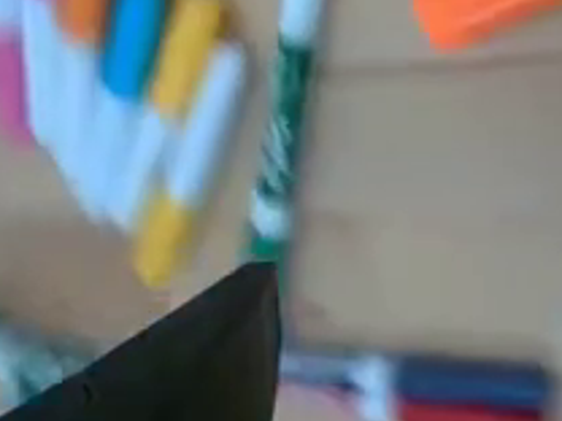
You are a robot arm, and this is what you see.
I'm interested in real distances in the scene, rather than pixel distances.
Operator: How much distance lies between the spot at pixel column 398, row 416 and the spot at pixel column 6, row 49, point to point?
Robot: 15.6 centimetres.
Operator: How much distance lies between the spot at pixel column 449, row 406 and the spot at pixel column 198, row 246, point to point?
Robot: 9.0 centimetres.
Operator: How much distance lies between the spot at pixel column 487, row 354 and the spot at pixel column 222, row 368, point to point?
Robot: 18.2 centimetres.
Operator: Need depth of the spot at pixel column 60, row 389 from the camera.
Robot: 7.8 centimetres.
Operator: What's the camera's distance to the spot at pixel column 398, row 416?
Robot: 26.6 centimetres.
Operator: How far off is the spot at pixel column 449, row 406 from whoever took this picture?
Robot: 25.7 centimetres.
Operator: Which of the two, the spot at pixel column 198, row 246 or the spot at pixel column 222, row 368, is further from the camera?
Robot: The spot at pixel column 198, row 246.
